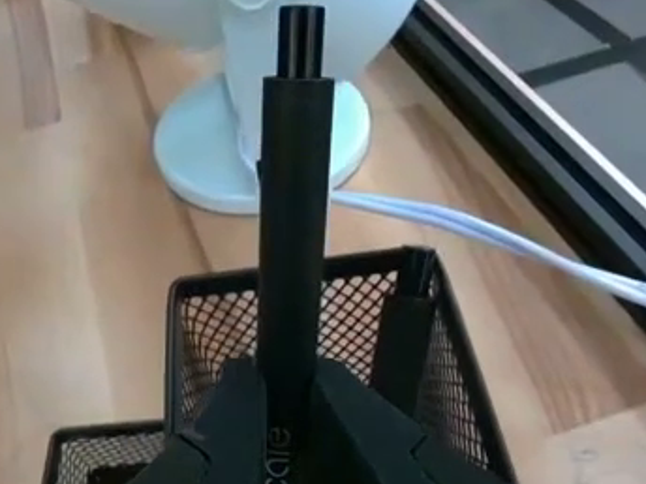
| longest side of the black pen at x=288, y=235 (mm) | 62 |
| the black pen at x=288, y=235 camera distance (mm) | 89 |
